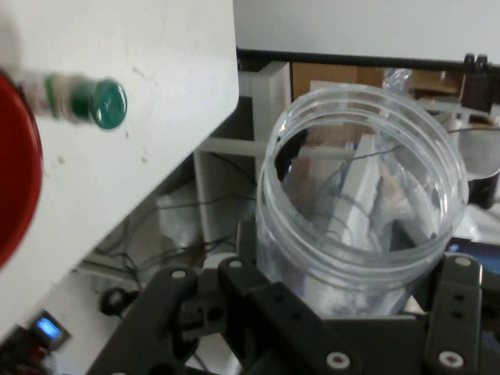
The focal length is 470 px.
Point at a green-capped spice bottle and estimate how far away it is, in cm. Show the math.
Location: (79, 99)
Endpoints: (68, 119), (73, 75)
Apparent size = sqrt((73 - 68)^2 + (119 - 75)^2) = 44 px
Actual size ≈ 3.2 cm
Distance = focal length * actual size / apparent size = 470 * 3.2 / 44 = 34.2 cm
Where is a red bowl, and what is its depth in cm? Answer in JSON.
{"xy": [19, 138], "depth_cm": 33.1}
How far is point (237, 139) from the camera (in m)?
1.279
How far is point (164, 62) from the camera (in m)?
0.578
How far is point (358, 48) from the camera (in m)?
1.052
